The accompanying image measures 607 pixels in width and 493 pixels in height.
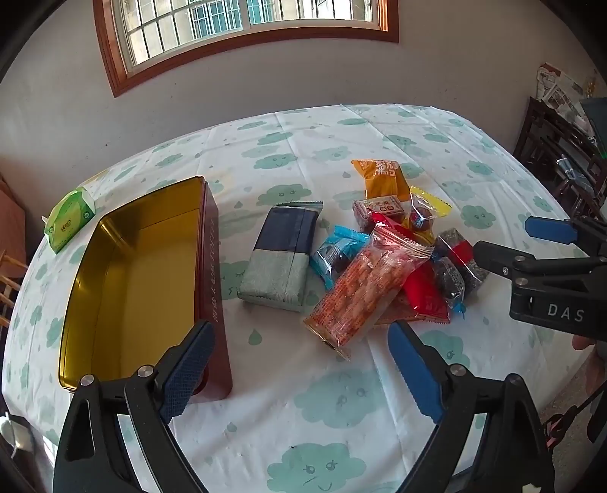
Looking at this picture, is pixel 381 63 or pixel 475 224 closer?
pixel 475 224

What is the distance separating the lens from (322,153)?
1.148 feet

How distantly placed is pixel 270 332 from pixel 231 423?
0.082m

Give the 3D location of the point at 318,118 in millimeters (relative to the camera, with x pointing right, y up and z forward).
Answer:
(36, 317, 462)

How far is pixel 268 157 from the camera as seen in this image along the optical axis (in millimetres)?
352

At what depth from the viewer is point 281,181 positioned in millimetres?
310

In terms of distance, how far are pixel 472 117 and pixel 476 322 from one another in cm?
182.5

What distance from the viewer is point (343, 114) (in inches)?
18.66

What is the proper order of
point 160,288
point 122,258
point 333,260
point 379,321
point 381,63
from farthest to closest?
point 381,63 > point 122,258 > point 160,288 > point 333,260 > point 379,321

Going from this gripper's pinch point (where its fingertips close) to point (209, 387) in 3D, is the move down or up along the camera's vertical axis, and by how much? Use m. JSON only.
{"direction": "down", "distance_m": 0.048}

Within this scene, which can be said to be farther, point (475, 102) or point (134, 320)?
point (475, 102)

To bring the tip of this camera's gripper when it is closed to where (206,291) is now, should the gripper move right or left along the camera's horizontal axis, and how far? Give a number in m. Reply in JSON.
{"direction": "left", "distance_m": 0.072}

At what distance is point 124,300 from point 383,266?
0.272m

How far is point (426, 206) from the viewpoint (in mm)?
190

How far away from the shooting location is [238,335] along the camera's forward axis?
0.600ft

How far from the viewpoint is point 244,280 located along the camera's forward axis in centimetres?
19.5

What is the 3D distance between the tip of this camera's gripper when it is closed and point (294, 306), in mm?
53

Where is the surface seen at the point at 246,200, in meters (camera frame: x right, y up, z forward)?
(-0.072, 0.073, 0.290)

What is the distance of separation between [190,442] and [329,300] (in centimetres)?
16.3

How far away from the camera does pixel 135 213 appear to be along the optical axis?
0.834 ft

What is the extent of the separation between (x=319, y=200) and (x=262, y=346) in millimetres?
181

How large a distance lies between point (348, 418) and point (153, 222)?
320mm

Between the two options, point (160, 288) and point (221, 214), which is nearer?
point (160, 288)

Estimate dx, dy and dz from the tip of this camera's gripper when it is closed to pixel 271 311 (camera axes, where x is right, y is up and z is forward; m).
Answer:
(-0.026, -0.011, 0.064)

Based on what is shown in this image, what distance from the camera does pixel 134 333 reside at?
0.186m

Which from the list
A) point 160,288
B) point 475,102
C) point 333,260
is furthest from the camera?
point 475,102

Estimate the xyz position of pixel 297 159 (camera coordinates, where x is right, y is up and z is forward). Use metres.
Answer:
(-0.007, 0.155, 0.344)
